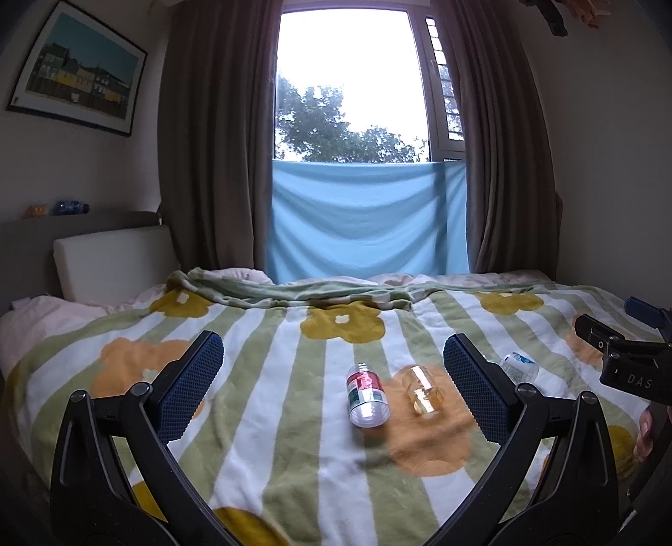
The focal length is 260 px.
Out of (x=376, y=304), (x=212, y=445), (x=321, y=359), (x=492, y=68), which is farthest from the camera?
(x=492, y=68)

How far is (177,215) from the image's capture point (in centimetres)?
111.3

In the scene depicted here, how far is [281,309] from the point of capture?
0.86m

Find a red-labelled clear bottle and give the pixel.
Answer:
[366, 395]

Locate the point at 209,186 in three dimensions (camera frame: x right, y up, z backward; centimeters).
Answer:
(-59.7, 40.3, -108.9)

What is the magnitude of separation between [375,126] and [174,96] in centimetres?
110.9

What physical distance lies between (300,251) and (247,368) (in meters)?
0.87

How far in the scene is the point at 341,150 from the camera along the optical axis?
1.28 meters

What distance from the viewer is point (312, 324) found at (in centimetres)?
77.1

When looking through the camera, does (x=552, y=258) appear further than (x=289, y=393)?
Yes

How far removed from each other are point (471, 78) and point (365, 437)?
61.91 inches

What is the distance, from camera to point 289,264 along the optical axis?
1387 millimetres

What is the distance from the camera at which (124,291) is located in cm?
77.7

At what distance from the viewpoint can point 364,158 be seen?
50.90 inches

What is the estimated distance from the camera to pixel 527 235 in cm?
116.5

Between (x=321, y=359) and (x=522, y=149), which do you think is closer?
(x=321, y=359)

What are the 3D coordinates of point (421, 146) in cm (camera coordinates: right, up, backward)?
(47.9, 70.1, -129.1)

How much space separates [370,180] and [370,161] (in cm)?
12.0
